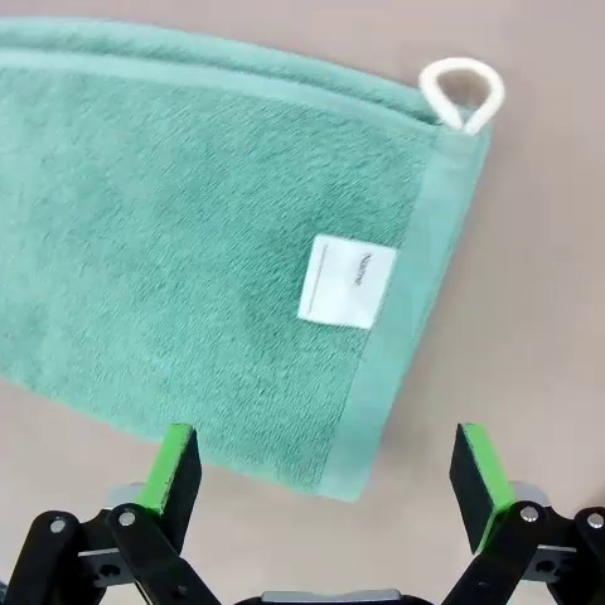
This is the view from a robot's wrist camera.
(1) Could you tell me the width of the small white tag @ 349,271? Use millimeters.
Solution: around 32 millimetres
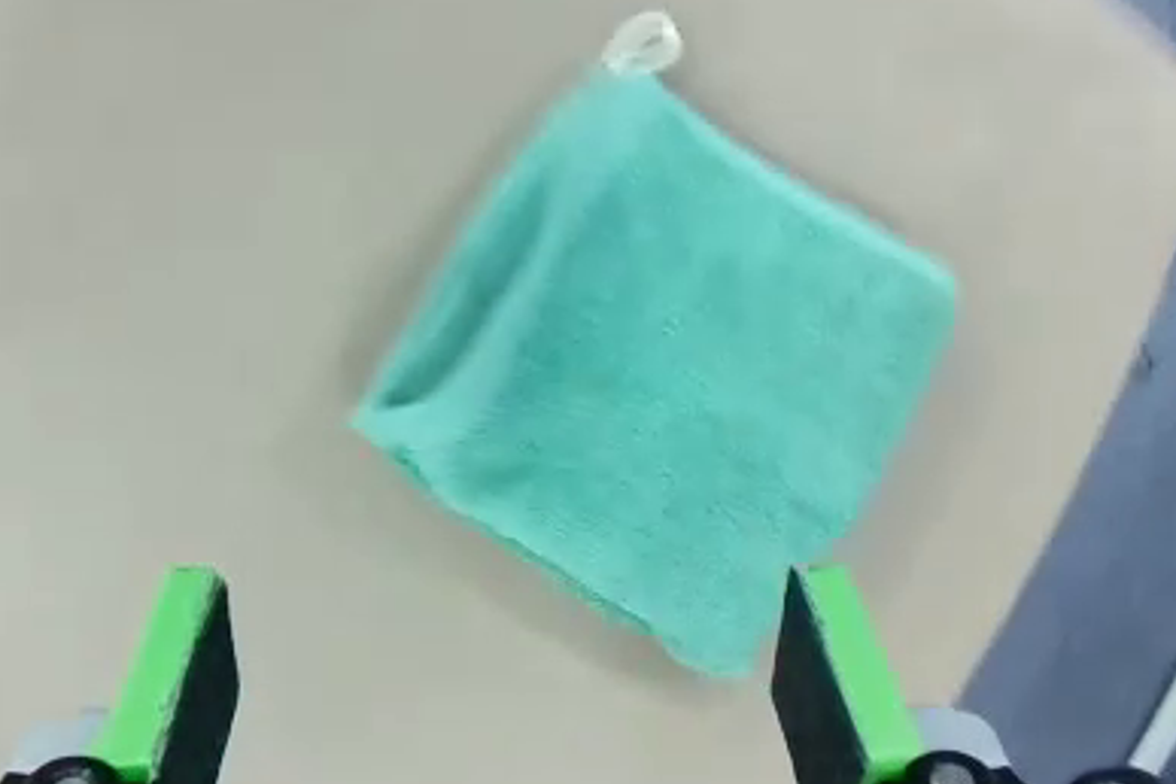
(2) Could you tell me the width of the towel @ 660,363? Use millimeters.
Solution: around 177 millimetres
